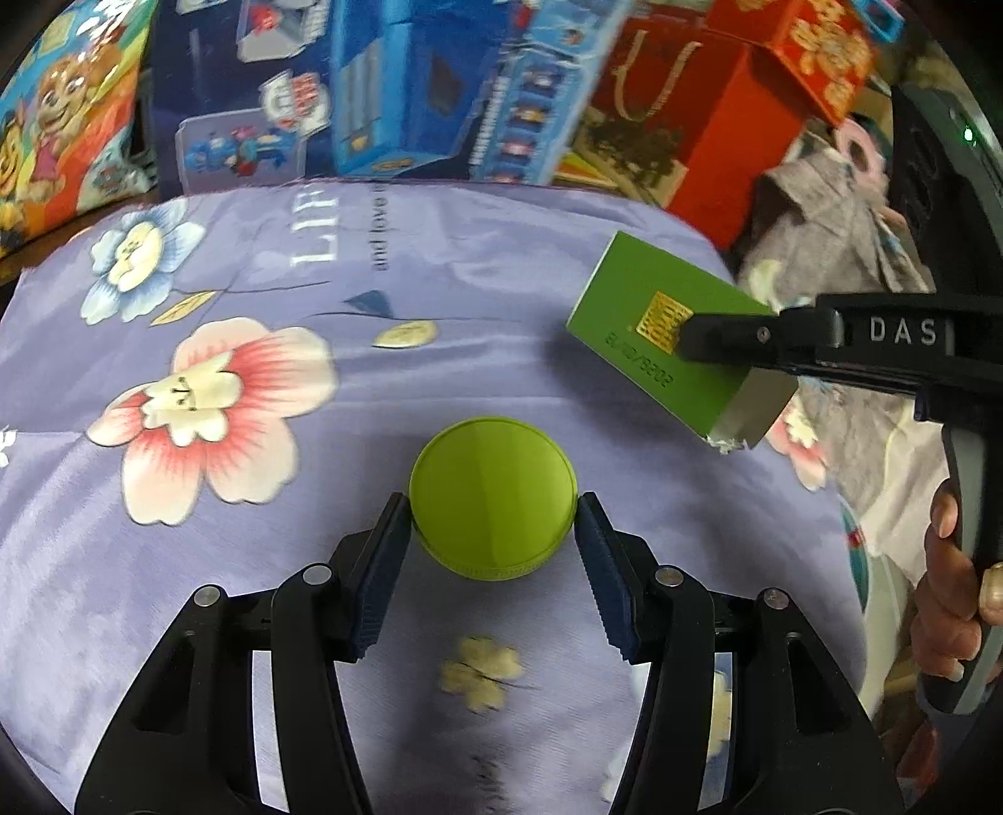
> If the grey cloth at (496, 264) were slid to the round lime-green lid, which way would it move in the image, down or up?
down
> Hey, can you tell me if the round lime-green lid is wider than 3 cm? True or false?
true
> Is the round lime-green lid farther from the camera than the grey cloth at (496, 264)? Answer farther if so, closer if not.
closer
